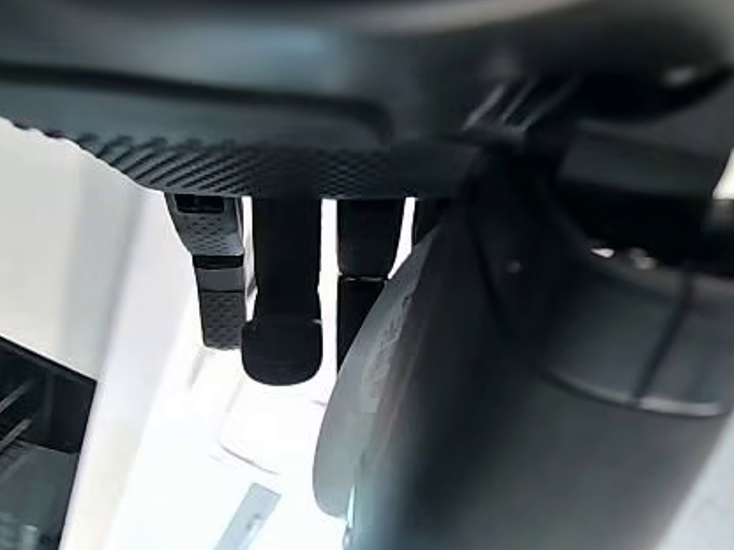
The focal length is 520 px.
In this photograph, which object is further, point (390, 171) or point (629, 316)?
point (390, 171)

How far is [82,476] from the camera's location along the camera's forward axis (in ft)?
1.19

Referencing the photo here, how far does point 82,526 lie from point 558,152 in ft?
1.55

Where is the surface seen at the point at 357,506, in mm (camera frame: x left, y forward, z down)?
(1, 72, 33)

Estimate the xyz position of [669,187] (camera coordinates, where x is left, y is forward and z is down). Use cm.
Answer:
(-2.6, 4.9, -0.7)

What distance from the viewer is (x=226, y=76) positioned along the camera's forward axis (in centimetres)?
4.8

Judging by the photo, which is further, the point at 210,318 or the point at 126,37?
the point at 210,318

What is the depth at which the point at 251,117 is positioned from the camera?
0.175 ft

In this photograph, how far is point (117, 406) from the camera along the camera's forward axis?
322 millimetres

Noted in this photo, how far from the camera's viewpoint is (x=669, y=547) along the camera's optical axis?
13.5cm

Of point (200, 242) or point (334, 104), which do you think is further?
point (200, 242)

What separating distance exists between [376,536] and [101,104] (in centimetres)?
5.5

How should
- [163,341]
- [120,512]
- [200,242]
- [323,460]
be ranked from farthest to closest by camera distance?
[120,512]
[163,341]
[200,242]
[323,460]

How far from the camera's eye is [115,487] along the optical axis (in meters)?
0.36

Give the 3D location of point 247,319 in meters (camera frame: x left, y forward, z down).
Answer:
(0.037, 0.162, 0.014)

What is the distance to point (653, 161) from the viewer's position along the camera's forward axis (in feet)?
0.16

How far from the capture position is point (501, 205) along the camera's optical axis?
0.160ft

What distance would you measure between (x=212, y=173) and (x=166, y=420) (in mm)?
337

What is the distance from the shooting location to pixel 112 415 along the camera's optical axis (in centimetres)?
32.6

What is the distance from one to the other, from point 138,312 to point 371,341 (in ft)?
0.76

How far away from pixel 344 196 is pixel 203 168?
2.3 cm

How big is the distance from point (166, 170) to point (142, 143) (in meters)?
0.02

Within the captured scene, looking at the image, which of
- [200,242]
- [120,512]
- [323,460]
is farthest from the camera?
[120,512]
